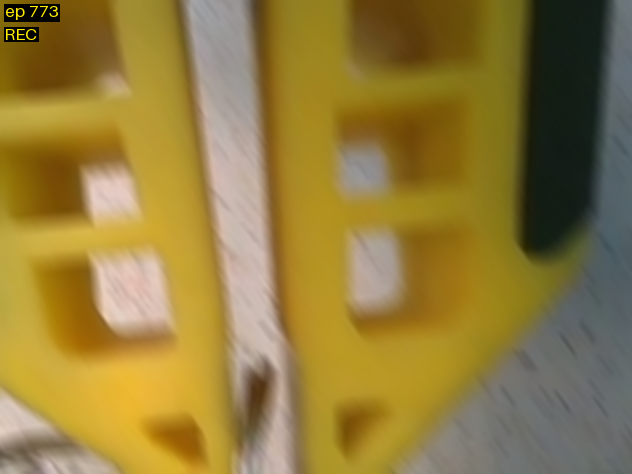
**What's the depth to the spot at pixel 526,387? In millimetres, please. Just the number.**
281

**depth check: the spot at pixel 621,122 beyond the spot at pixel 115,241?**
yes

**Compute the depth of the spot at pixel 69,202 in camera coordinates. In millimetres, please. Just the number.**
83

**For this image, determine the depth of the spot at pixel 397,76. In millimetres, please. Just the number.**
77

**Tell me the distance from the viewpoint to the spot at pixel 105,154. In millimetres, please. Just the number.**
80

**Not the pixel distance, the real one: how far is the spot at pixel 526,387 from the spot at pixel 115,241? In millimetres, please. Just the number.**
222

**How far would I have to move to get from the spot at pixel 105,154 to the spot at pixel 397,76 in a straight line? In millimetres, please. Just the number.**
25

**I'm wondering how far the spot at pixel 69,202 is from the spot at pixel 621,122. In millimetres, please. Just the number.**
272

